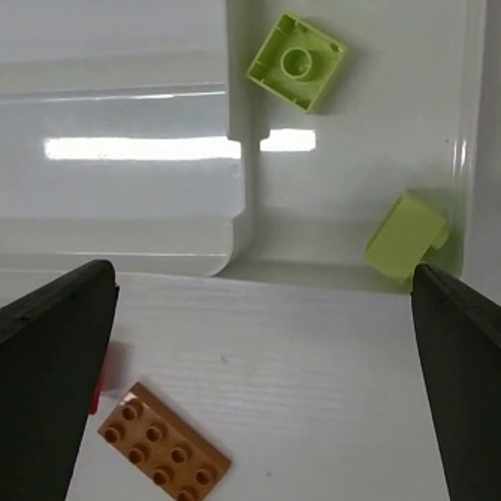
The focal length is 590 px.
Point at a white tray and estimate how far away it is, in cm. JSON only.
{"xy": [29, 32], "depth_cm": 28.7}
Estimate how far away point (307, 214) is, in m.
0.272
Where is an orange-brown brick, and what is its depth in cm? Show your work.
Location: (142, 428)
Opposite edges: (117, 407), (212, 488)
Apparent size = sqrt((212 - 117)**2 + (488 - 407)**2) = 125 px
True size ~ 6.2 cm
Distance = focal length * true size / apparent size = 590 * 6.2 / 125 = 29.3 cm
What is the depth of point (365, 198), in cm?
26.7
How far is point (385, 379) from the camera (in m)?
0.276
